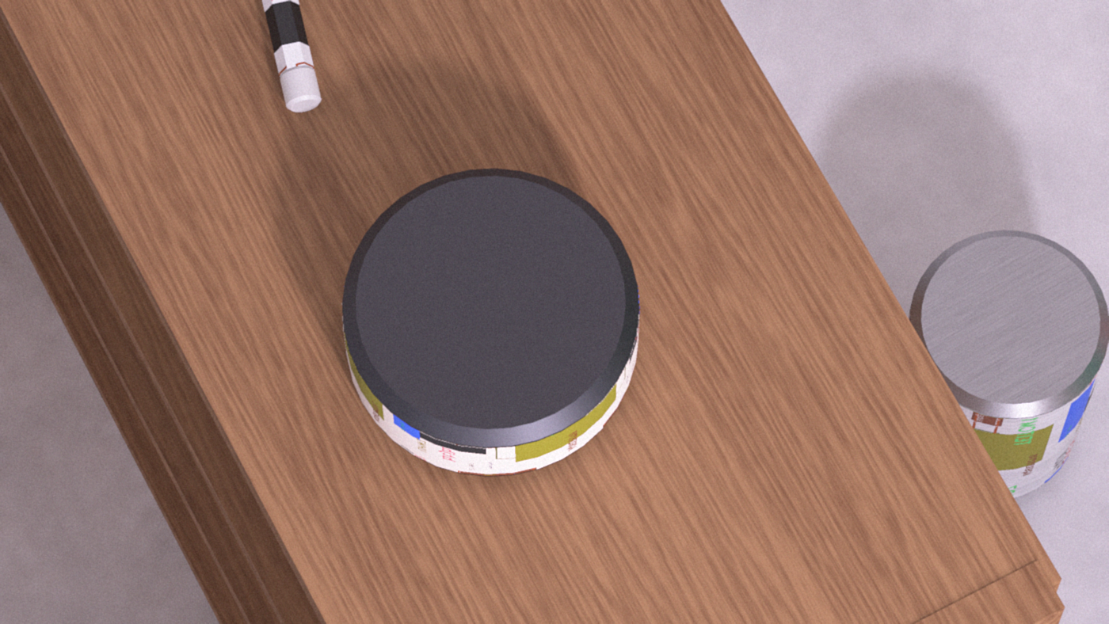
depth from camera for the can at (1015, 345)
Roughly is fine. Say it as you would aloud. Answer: one hundred sixty-two centimetres
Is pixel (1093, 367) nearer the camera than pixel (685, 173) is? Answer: nope
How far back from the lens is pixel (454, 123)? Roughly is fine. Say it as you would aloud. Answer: one hundred thirty-one centimetres
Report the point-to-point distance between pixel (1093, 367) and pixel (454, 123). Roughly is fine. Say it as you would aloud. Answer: thirty-nine centimetres
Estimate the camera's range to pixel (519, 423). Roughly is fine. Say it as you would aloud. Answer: one hundred twenty-four centimetres
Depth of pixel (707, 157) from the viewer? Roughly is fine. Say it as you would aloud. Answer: one hundred thirty-one centimetres
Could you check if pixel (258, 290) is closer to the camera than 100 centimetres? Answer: nope
